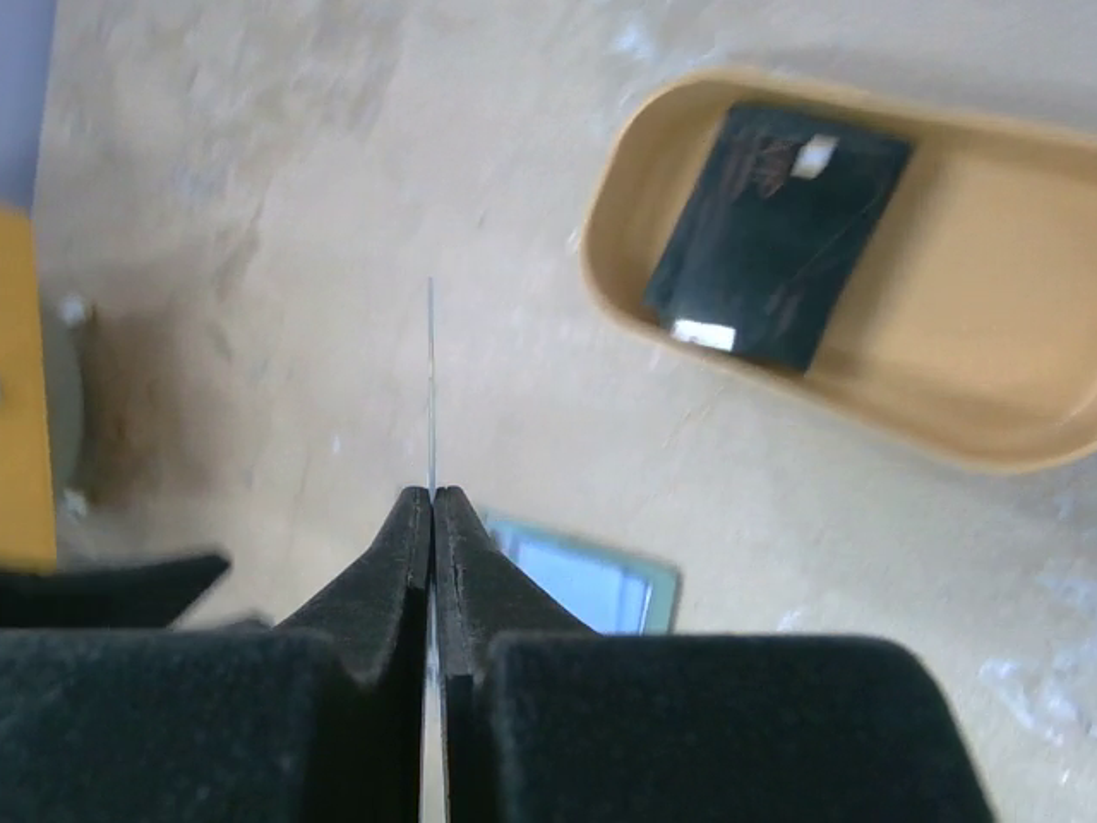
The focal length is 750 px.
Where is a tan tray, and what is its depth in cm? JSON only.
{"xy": [1039, 431], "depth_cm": 25.1}
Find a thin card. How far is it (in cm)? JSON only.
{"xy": [431, 379], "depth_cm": 40.6}
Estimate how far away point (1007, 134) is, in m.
0.246
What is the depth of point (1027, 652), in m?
0.259
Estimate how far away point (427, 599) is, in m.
0.094
